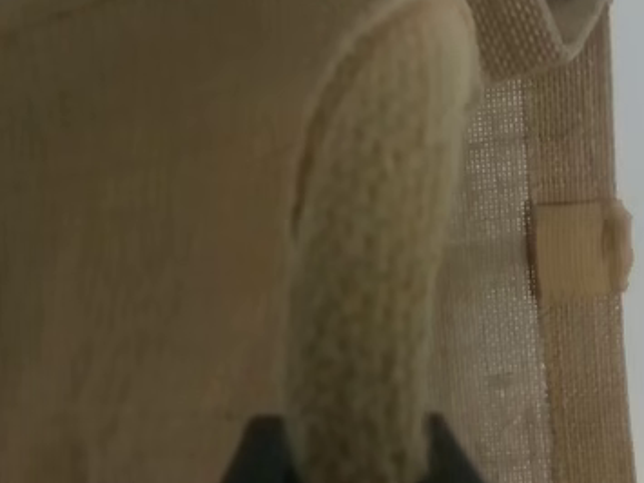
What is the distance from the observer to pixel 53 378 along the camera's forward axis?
0.411 m

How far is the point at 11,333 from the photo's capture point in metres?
0.425

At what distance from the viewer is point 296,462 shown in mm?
106

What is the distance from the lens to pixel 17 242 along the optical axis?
42.5cm

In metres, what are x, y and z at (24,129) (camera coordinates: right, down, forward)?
(-0.115, -0.043, 0.425)

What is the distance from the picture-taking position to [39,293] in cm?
41.7

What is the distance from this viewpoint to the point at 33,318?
0.418 meters

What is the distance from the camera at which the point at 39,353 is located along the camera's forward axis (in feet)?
1.365

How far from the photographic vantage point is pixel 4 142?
0.430 m

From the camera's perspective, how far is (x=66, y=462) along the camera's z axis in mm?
407
